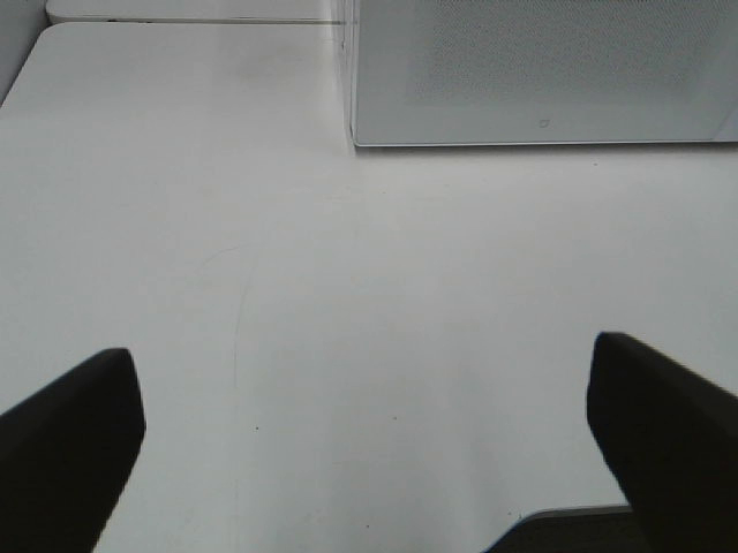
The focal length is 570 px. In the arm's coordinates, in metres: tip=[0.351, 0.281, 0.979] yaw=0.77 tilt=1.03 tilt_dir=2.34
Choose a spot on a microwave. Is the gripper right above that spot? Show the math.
Microwave: pixel (439, 72)
Where the gripper would land: below the picture
Error right in the picture ≈ 0.066 m
Error up in the picture ≈ 0.355 m
Picture right, in the arm's axes = (cos(yaw), sin(yaw)) = (cos(0.77), sin(0.77)) = (0.718, 0.696)
Picture up, in the arm's axes = (-sin(yaw), cos(yaw)) = (-0.696, 0.718)
Move = error right × picture right + error up × picture up = 0.066 × (0.718, 0.696) + 0.355 × (-0.696, 0.718) = (-0.200, 0.301) m
New position = tip + move = (0.351, 0.281) + (-0.200, 0.301) = (0.151, 0.582) m
Distance to move = √((-0.200)² + 0.301²) = 0.361 m
Lined up (within 0.02 m)? 0.361 ≥ 0.02, so no
